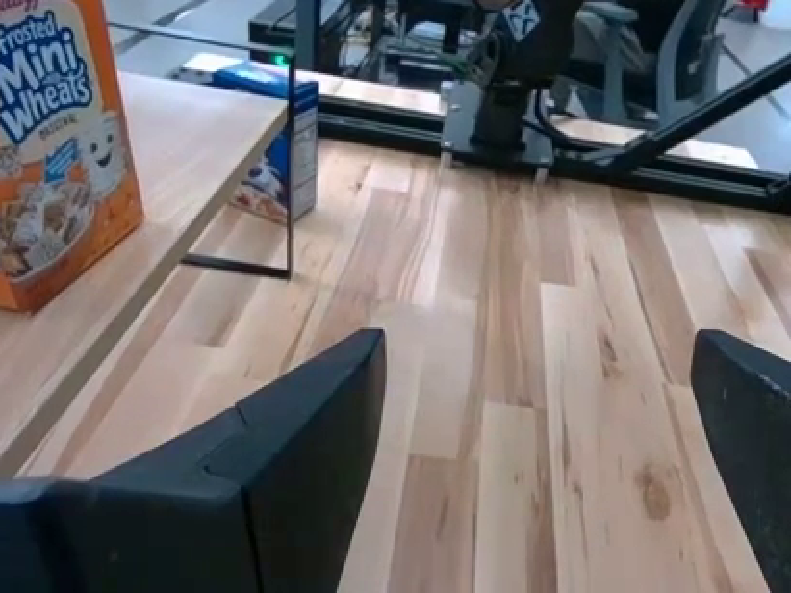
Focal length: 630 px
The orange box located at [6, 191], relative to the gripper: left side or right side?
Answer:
left
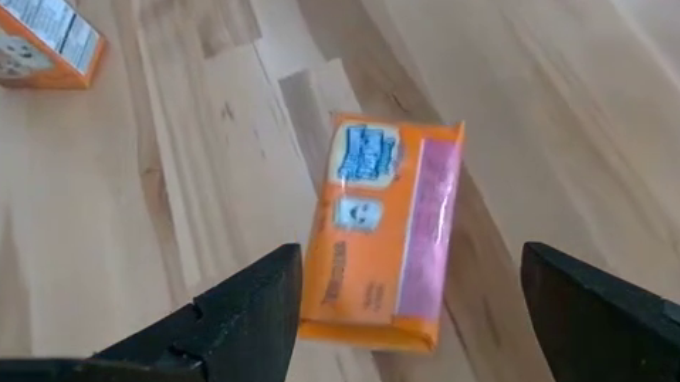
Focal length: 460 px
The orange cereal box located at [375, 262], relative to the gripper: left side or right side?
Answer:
left
